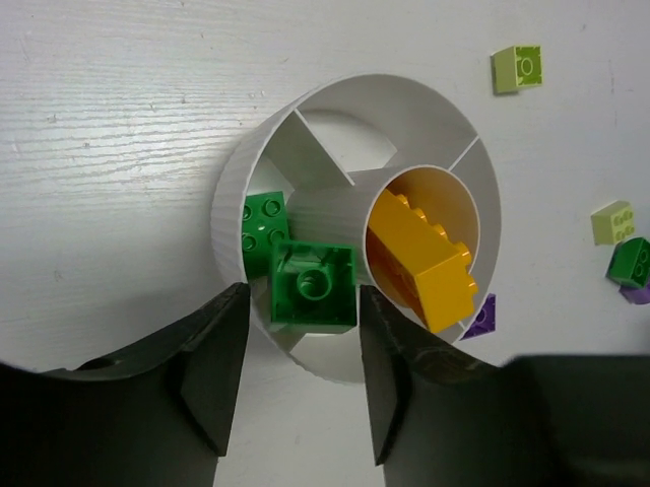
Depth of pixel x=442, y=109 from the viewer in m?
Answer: 0.200
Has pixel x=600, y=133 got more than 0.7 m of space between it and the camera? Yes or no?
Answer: no
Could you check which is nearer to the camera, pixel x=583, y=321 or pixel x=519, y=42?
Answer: pixel x=519, y=42
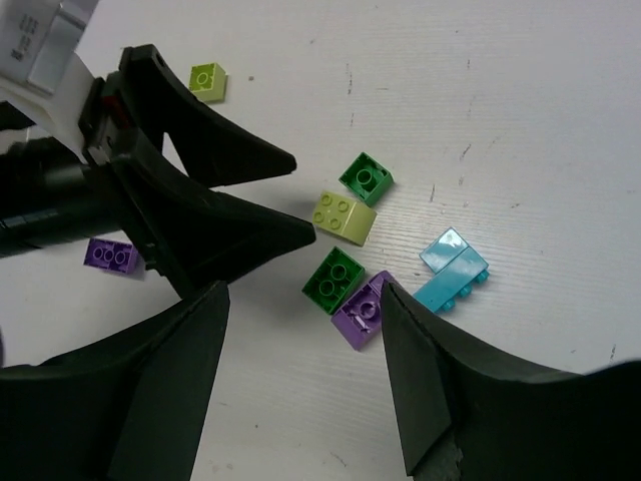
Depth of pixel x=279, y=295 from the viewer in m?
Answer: 0.358
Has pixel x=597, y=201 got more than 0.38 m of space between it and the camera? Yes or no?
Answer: no
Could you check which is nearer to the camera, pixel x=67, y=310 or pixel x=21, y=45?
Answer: pixel x=21, y=45
